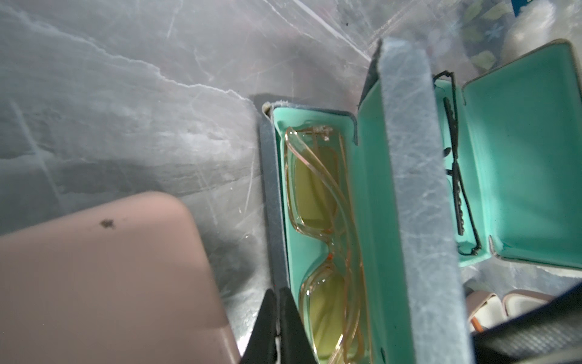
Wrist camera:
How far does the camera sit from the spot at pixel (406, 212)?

roughly 65 millimeters

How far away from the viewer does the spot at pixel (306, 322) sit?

roughly 117 millimeters

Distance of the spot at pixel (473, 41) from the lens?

roughly 276 millimeters

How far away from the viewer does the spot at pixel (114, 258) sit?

roughly 65 millimeters

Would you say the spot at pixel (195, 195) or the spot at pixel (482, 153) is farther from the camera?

the spot at pixel (482, 153)

